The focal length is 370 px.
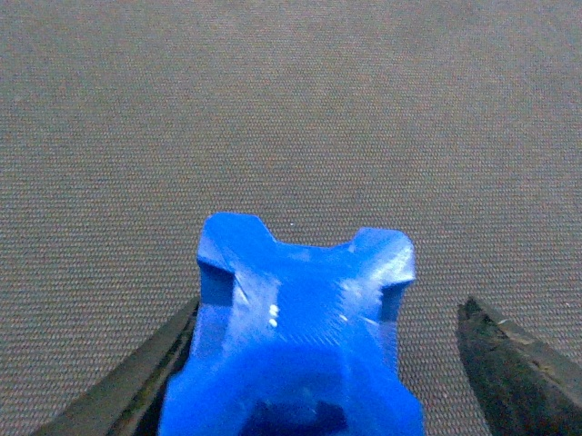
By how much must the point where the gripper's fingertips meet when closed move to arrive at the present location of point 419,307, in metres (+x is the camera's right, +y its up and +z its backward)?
(0.040, -0.011, -0.046)

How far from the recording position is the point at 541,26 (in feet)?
0.804

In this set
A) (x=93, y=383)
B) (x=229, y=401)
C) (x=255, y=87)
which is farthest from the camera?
(x=255, y=87)

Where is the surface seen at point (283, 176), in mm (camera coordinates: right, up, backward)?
(-7, 23, -175)

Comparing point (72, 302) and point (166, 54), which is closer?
point (72, 302)

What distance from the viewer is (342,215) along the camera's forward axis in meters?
0.166

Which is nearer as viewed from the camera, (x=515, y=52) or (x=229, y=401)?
(x=229, y=401)

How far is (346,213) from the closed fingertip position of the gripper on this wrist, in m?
0.073

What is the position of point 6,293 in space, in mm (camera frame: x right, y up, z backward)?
(-115, -27, -142)

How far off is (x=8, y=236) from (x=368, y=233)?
15.6 cm

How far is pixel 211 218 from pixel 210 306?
19 mm

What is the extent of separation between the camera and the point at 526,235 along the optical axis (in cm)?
16.6

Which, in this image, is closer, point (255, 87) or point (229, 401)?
point (229, 401)

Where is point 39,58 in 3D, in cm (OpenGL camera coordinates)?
(-14.7, 9.5, -20.5)

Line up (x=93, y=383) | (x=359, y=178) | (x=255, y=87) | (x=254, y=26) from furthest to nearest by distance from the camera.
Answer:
1. (x=254, y=26)
2. (x=255, y=87)
3. (x=359, y=178)
4. (x=93, y=383)

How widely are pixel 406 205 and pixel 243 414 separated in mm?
129

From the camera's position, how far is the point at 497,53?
0.230 m

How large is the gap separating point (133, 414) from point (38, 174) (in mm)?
152

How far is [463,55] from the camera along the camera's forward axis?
226mm

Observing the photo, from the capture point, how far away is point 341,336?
0.064 meters

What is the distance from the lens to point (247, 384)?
0.205 feet

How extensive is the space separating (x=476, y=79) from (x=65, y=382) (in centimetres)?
25.4

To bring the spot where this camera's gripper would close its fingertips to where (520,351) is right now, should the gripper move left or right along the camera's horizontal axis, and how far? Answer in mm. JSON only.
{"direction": "right", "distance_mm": 38}

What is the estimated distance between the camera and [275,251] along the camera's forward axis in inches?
3.00

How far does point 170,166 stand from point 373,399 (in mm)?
147

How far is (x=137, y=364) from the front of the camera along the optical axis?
0.234 feet

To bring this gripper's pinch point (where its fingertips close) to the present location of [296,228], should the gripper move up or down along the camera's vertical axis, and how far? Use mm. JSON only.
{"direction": "up", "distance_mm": 21}
